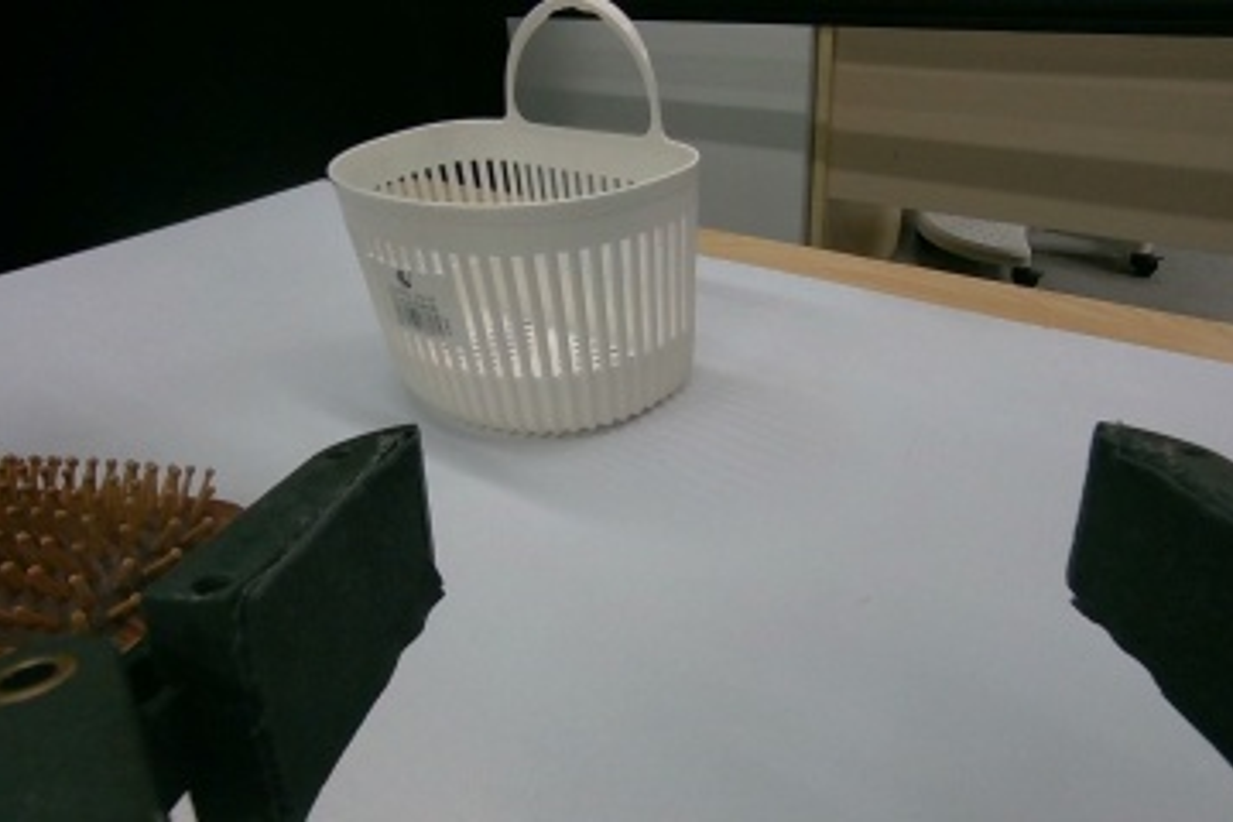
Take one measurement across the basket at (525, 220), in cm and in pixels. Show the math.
Actual size ≈ 14.6 cm
Edge pixels: (378, 314), (696, 155)
Apparent size = √((696 - 378)² + (314 - 155)²) = 356 px
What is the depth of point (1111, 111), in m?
1.194
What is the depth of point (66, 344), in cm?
40.0
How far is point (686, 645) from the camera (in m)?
0.216
